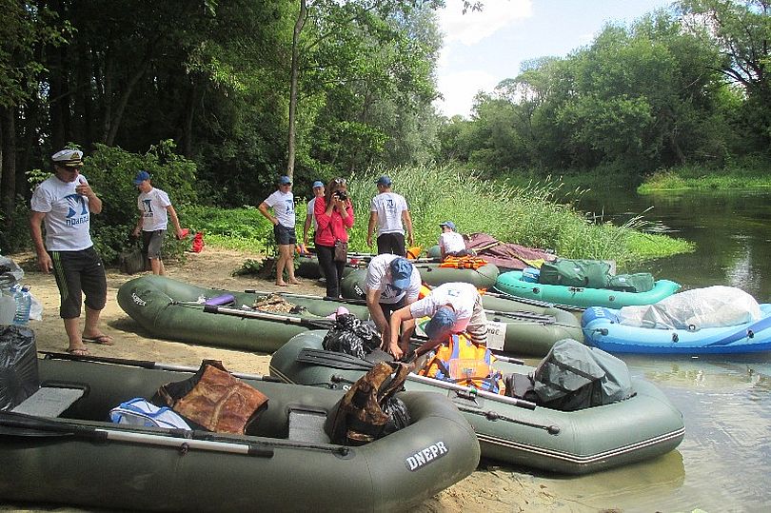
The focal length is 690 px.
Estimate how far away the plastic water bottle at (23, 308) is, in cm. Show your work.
Edges: (24, 286), (21, 325)
Physical size: about 30.9 cm
Apparent size = sqrt((24 - 21)^2 + (325 - 286)^2) = 39 px
Depth = focal length * physical size / apparent size = 690 * 30.9 / 39 = 546.7 cm
